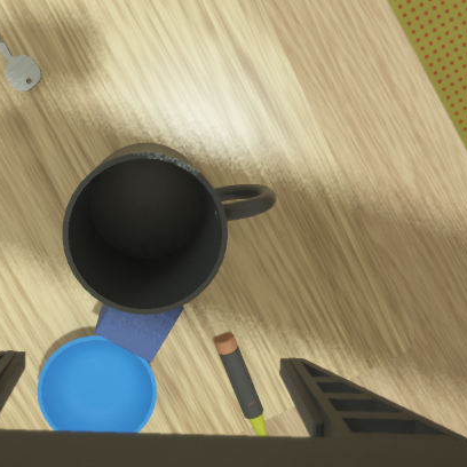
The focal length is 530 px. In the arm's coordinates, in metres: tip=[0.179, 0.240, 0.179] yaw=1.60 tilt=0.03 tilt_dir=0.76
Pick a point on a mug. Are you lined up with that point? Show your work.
Mug: at (151, 228)
Going straight down, the gripper lands at: (150, 206)
Offset right in the image ≈ 0.002 m
Offset up in the image ≈ -0.016 m
Image right, in the arm's axes = (cos(yaw), sin(yaw)) = (cos(1.60), sin(1.60)) = (-0.029, 1.000)
Image up, in the arm's axes = (-sin(yaw), cos(yaw)) = (-1.000, -0.029)
Move = offset right × image right + offset up × image up = 0.002 × (-0.029, 1.000) + (-0.016) × (-1.000, -0.029) = (0.016, 0.002) m
New position = tip + move = (0.179, 0.240) + (0.016, 0.002) = (0.195, 0.242) m
Length of the move = √(0.016² + 0.002²) = 0.016 m
Lined up (within 0.02 m)? 0.016 < 0.02, so yes
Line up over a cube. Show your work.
Cube: at (136, 330)
Going straight down, the gripper lands at: (150, 206)
Offset right in the image ≈ -0.007 m
Offset up in the image ≈ -0.076 m
Image right, in the arm's axes = (cos(yaw), sin(yaw)) = (cos(1.60), sin(1.60)) = (-0.029, 1.000)
Image up, in the arm's axes = (-sin(yaw), cos(yaw)) = (-1.000, -0.029)
Move = offset right × image right + offset up × image up = -0.007 × (-0.029, 1.000) + (-0.076) × (-1.000, -0.029) = (0.076, -0.005) m
New position = tip + move = (0.179, 0.240) + (0.076, -0.005) = (0.255, 0.235) m
Length of the move = √(0.076² + (-0.005)²) = 0.076 m
Lined up to begin with (within 0.02 m)? 0.076 ≥ 0.02, so no
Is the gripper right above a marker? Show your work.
Marker: at (240, 381)
Going straight down, the gripper lands at: (150, 206)
Offset right in the image ≈ 0.068 m
Offset up in the image ≈ -0.126 m
Image right, in the arm's axes = (cos(yaw), sin(yaw)) = (cos(1.60), sin(1.60)) = (-0.029, 1.000)
Image up, in the arm's axes = (-sin(yaw), cos(yaw)) = (-1.000, -0.029)
Move = offset right × image right + offset up × image up = 0.068 × (-0.029, 1.000) + (-0.126) × (-1.000, -0.029) = (0.124, 0.072) m
New position = tip + move = (0.179, 0.240) + (0.124, 0.072) = (0.303, 0.312) m
Length of the move = √(0.124² + 0.072²) = 0.143 m
Lined up (within 0.02 m)? 0.143 ≥ 0.02, so no
